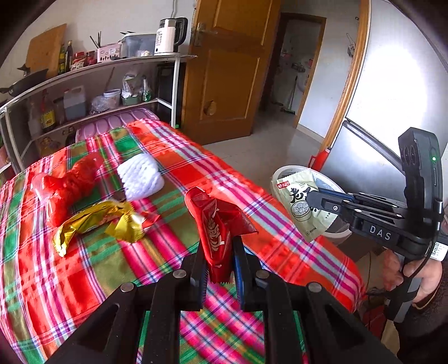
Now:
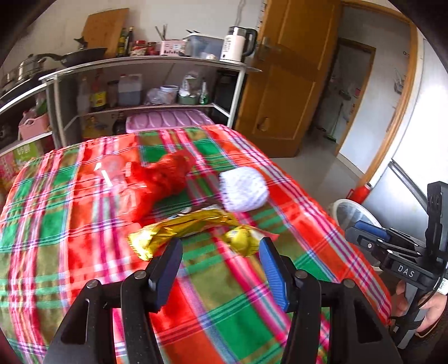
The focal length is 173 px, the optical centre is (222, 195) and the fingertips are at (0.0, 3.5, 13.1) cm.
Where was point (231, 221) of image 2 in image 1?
[122, 210]
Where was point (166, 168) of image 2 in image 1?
[72, 174]
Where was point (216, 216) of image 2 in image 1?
[105, 207]
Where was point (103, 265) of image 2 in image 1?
[39, 266]
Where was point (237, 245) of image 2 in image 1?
[118, 231]
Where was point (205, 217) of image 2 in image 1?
[96, 209]
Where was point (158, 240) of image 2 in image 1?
[67, 238]
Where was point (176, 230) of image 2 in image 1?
[76, 226]
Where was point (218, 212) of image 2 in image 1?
[109, 204]
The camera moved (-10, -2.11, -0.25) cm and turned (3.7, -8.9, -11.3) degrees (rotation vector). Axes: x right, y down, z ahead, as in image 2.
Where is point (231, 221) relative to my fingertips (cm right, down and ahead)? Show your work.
In image 1: (122, 210)
Lens distortion: too large to triangulate
Depth by eye ≈ 19.5 cm
Right of the camera = (x - centre x) * depth / focal length = (231 - 222) * 19.5 / 173 = 1.0 cm
Down from the camera = (y - centre y) * depth / focal length = (221 - 195) * 19.5 / 173 = 2.9 cm
Offset = (right, down, depth) - fingertips = (1.0, 2.9, 19.5) - (0.0, 3.5, 13.1) = (1.0, -0.6, 6.4) cm
Between the fingers? no
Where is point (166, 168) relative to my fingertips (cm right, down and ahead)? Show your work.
In image 1: (72, 174)
Lens distortion: too large to triangulate
Depth by eye ≈ 20.3 cm
Right of the camera ≈ -6.9 cm
Down from the camera ≈ -3.4 cm
Offset = (right, down, depth) - fingertips = (-6.9, -3.4, 20.3) - (0.0, 3.5, 13.1) = (-6.9, -6.9, 7.2) cm
Between the fingers? no
